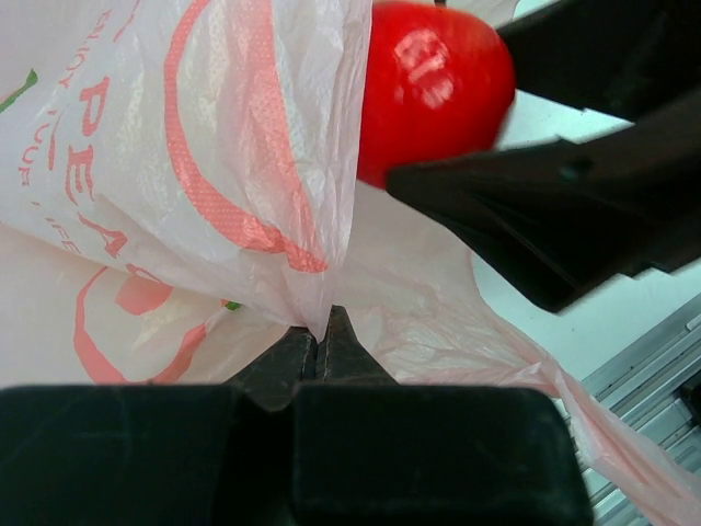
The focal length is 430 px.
- Order the red apple at [433, 82] and the spot at [582, 304] by distance to the camera: which is closest?
- The red apple at [433, 82]
- What is the depth value of the spot at [385, 133]?
- Approximately 0.154 m
- Looking at this photo, what's the depth of the spot at [632, 89]?
- Approximately 0.168 m
- Give me the range from the camera to the spot at [530, 36].
- Approximately 0.168 m
- The spot at [450, 64] — depth?
- Approximately 0.144 m
- Could you estimate how far the spot at [524, 204] is from the camera?
- Approximately 0.132 m
- Where along the depth axis is the spot at [375, 71], counting from the camera?
- Approximately 0.148 m
